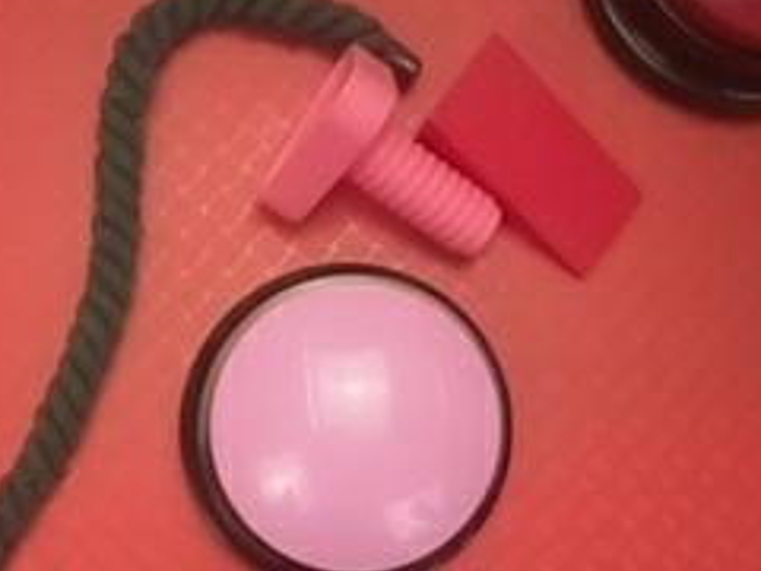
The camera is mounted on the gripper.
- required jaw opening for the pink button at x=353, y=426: 7.9 cm.
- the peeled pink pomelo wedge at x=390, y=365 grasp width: Peeled pink pomelo wedge not visible.
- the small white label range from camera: Not in the image.
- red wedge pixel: x=540, y=150
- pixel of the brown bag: Not in this picture.
